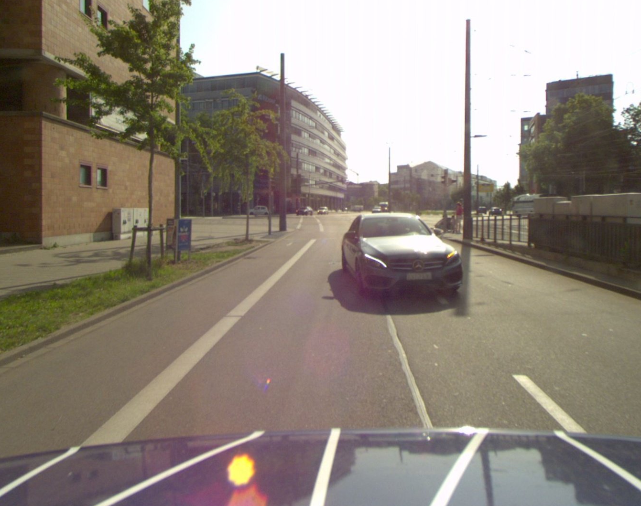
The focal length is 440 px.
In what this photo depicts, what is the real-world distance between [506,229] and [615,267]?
19.1 feet

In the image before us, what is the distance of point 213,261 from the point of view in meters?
13.6

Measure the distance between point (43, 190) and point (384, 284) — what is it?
12432 millimetres

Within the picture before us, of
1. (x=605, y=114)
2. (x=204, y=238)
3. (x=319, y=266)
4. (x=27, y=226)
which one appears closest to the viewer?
(x=319, y=266)

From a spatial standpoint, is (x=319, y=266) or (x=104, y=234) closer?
(x=319, y=266)

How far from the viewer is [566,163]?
234 feet

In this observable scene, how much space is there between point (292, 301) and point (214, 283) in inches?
114

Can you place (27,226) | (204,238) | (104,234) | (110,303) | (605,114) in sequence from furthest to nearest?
(605,114) > (204,238) > (104,234) > (27,226) > (110,303)

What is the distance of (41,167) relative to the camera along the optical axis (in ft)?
47.5

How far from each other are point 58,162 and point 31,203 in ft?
5.65

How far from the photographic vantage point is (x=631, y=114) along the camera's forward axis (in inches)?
2769

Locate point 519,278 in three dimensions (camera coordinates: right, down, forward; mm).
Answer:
(4572, 545, 9825)

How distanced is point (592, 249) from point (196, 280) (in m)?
8.70

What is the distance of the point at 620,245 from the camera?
7.99 m

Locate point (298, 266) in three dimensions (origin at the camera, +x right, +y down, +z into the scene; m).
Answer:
(-0.57, 0.34, 12.85)

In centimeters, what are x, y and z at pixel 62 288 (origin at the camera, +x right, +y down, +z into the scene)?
(-515, 67, 908)

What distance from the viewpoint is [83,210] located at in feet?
55.8

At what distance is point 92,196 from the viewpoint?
17436mm

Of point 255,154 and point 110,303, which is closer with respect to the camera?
point 110,303

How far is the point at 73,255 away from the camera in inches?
562

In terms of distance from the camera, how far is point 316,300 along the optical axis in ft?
26.4

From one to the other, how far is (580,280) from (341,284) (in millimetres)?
4879

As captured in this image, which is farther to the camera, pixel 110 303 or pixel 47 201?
pixel 47 201
